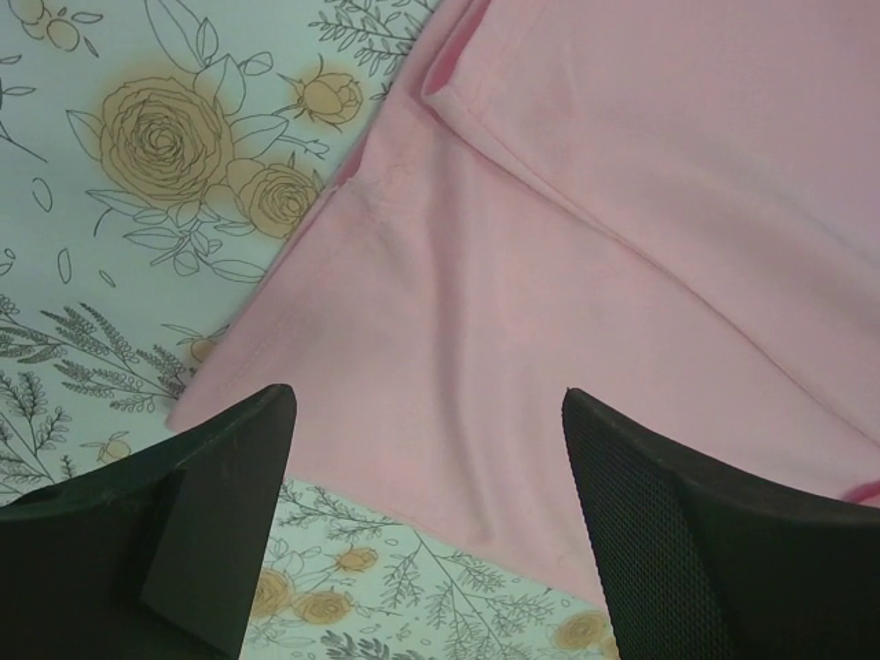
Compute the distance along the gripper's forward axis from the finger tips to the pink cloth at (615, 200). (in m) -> 0.099m
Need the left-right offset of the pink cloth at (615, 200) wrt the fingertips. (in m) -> Right: 0.075m
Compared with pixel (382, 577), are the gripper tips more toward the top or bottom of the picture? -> Top
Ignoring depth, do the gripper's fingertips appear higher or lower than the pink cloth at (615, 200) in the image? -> Lower
